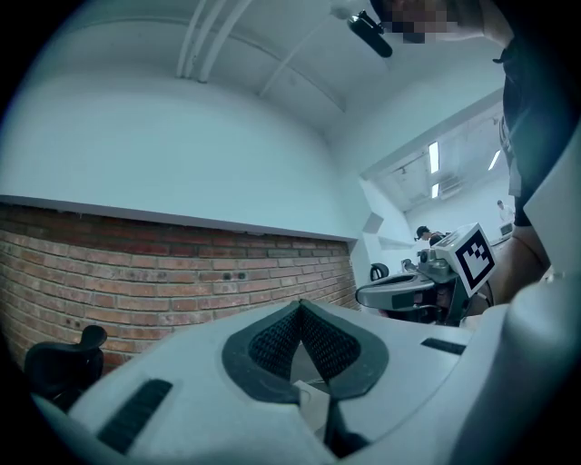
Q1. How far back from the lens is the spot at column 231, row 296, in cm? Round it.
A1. 57

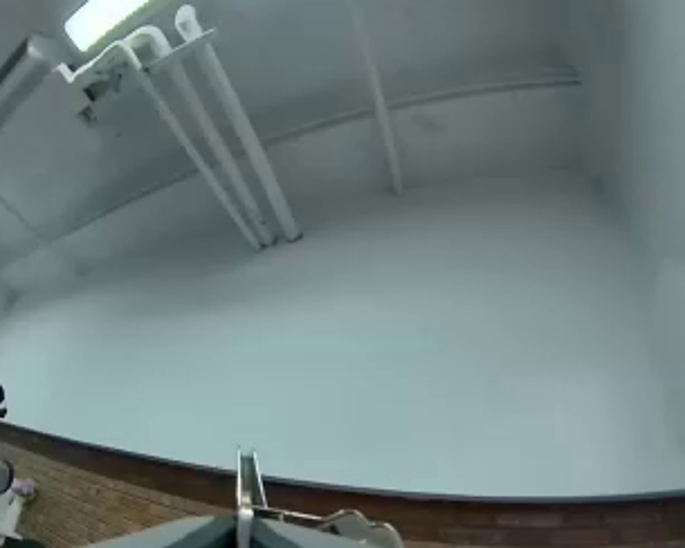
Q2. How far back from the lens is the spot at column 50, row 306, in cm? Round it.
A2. 249

